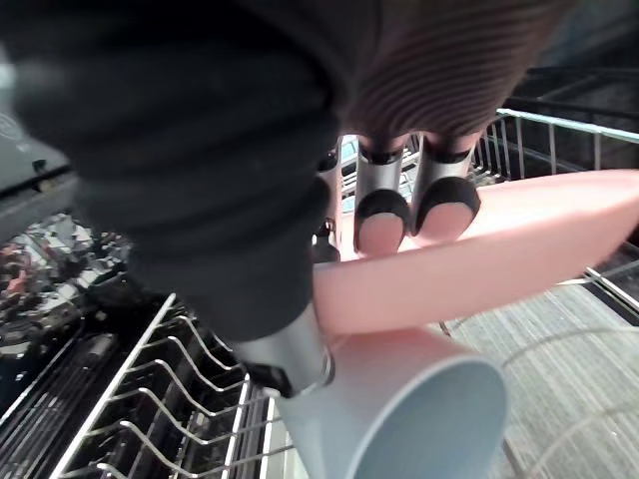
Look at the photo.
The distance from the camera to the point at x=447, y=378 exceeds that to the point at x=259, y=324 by 5.0cm.
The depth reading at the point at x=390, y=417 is 12.5cm.
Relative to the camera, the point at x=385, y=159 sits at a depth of 10.2cm.
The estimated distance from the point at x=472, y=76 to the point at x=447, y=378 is 11.0cm.
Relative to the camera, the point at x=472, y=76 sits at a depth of 6.3cm.
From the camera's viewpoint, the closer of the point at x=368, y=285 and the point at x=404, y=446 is the point at x=368, y=285.
